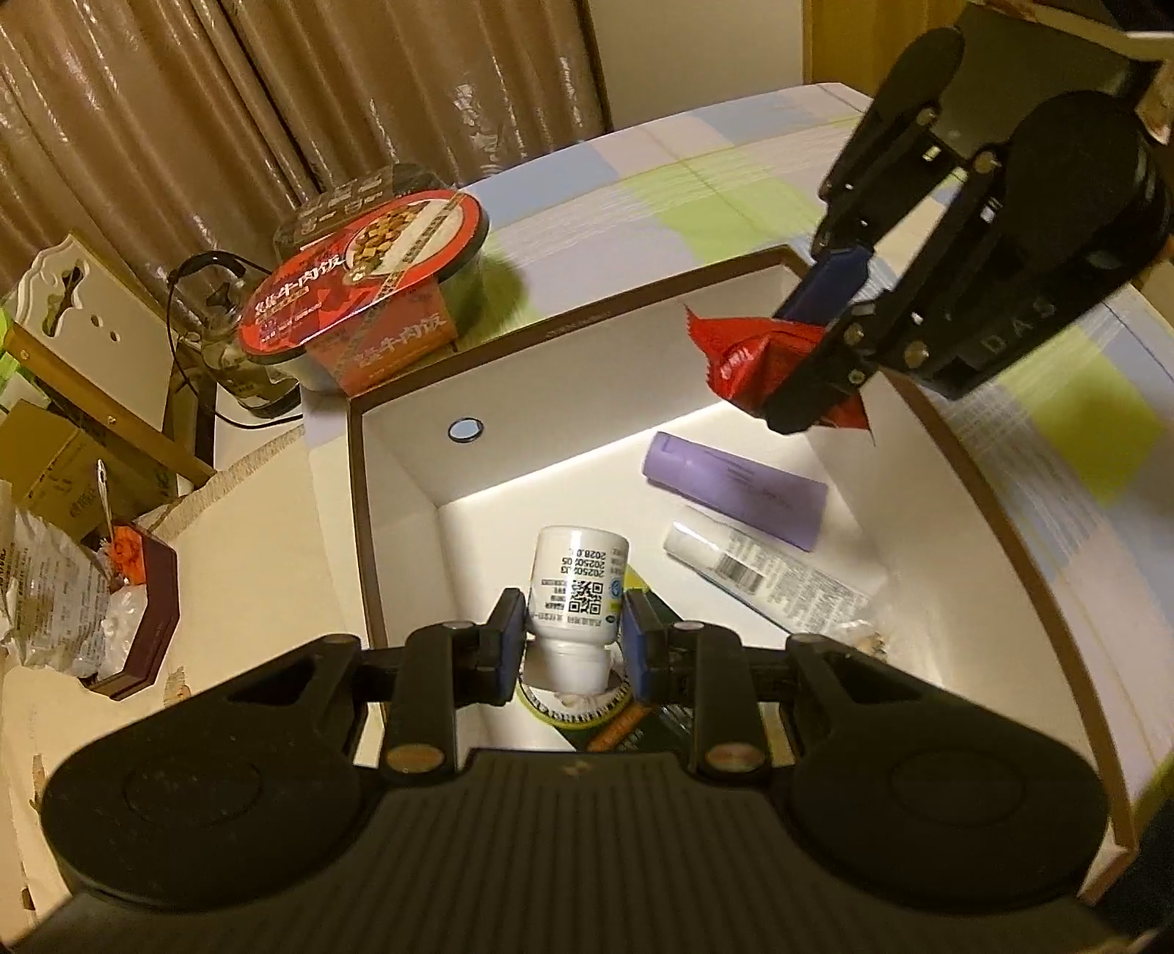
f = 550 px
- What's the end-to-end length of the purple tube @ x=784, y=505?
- I make the purple tube @ x=784, y=505 about 11.0 cm.
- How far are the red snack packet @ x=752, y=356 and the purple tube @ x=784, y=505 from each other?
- It's about 15.3 cm.
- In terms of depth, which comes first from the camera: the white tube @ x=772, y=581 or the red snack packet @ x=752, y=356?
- That's the red snack packet.
